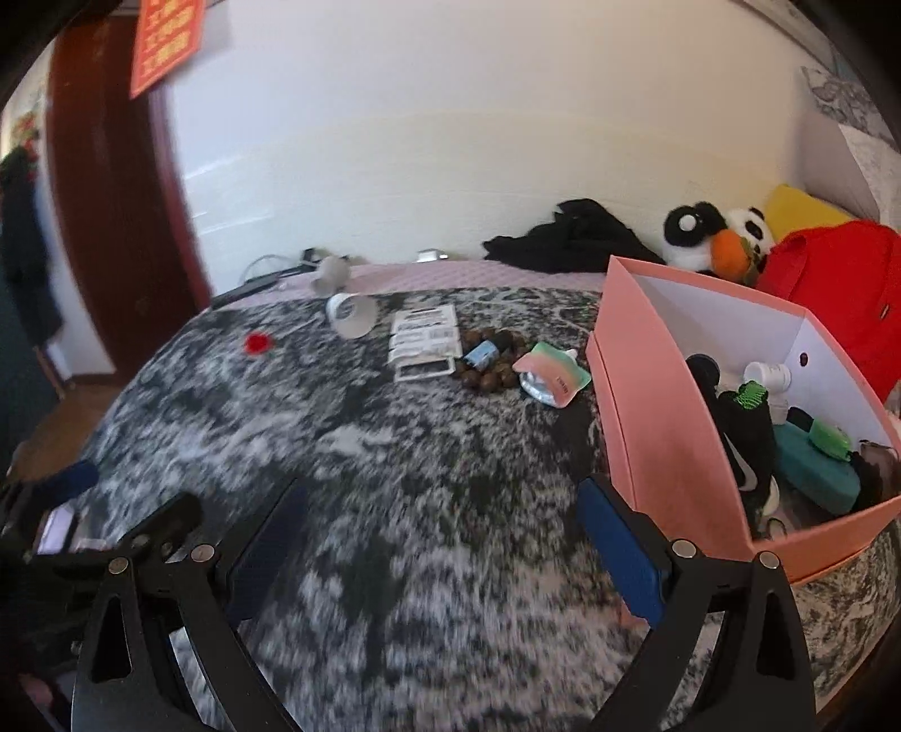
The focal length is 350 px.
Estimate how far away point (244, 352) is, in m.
0.421
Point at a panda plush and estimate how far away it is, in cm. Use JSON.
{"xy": [713, 240], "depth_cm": 43.1}
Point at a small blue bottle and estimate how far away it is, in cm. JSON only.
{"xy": [486, 353], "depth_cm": 35.4}
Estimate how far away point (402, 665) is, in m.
0.153
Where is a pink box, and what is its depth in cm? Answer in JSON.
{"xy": [665, 428], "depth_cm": 17.1}
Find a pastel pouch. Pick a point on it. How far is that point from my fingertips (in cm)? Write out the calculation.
Where the fingertips would meet: pixel (445, 477), depth ~ 12.9 cm
Pastel pouch: pixel (555, 375), depth ~ 33.1 cm
Ahead = object depth - fingertip depth = 33.1 - 12.9 = 20.2 cm
Right of the fingertips ~ 11.1 cm
Down from the fingertips ~ -4.3 cm
Distance = sqrt(ahead**2 + right**2 + down**2) = sqrt(20.2**2 + 11.1**2 + (-4.3)**2) = 23.4 cm
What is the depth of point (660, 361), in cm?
18.6
